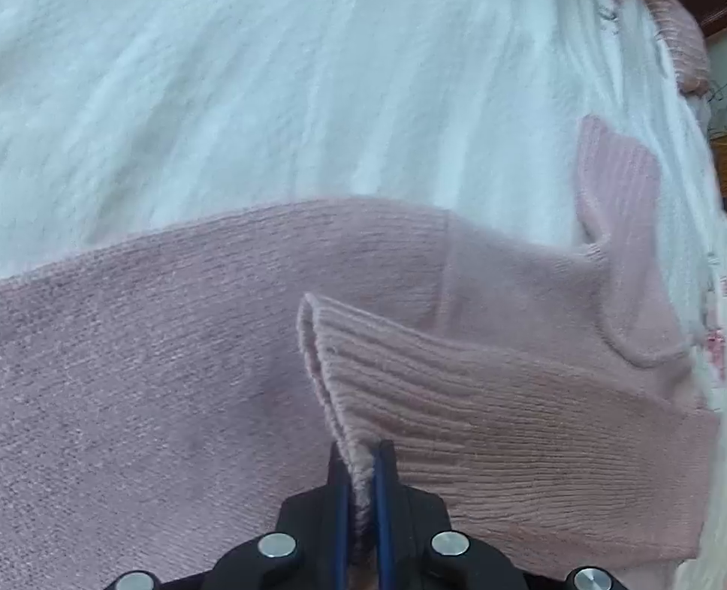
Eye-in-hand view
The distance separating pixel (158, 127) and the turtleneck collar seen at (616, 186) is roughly 27.2 cm.
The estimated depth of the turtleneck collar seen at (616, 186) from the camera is 26.9 cm.
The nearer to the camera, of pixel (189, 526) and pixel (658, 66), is pixel (189, 526).
